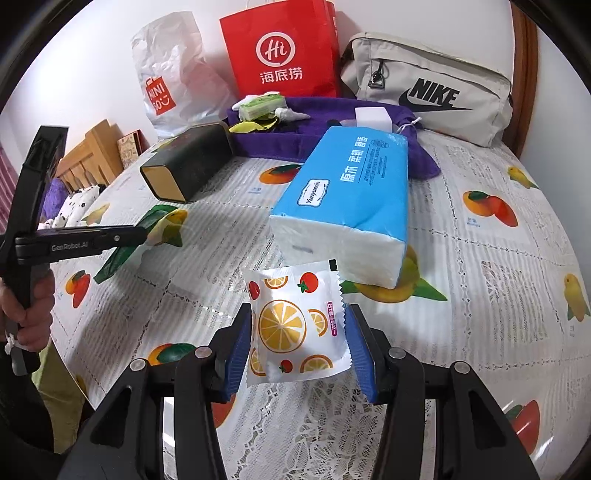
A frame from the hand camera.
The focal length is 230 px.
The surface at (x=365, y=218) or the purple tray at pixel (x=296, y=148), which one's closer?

Going with the surface at (x=365, y=218).

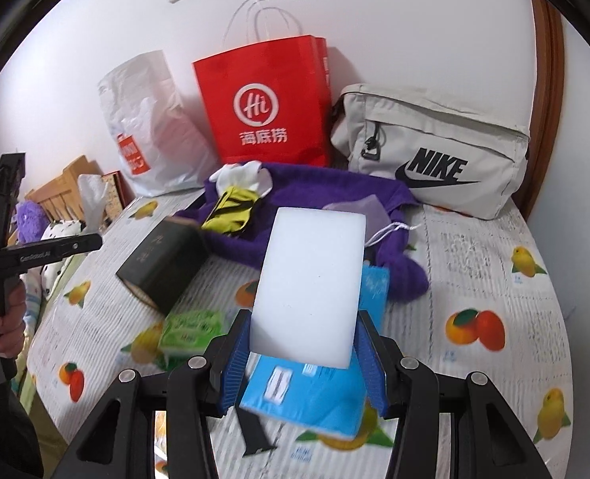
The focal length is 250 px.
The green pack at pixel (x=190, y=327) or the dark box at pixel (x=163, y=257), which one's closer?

Going with the green pack.

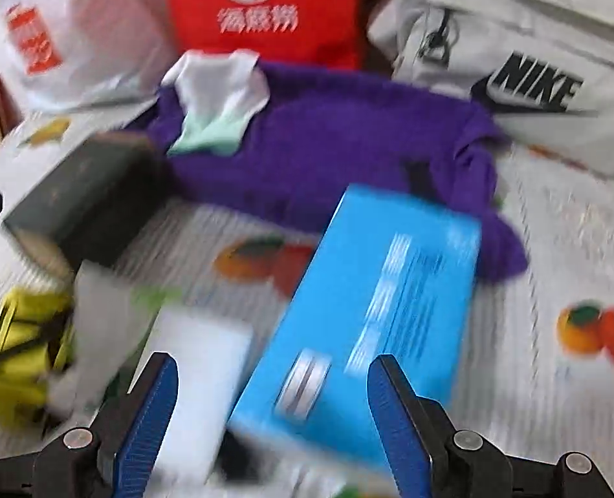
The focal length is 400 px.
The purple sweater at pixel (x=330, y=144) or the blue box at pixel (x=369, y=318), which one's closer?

Going with the blue box.

